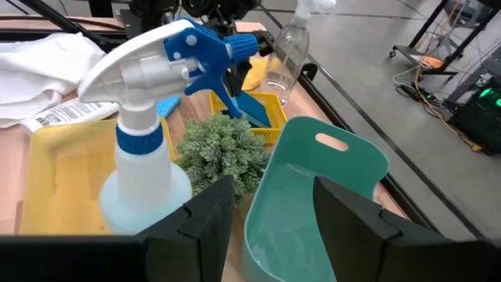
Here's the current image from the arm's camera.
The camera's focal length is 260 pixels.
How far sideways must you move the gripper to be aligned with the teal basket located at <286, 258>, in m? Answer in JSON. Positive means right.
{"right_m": 0.043}

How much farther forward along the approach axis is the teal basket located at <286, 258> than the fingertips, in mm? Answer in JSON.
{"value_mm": 213}

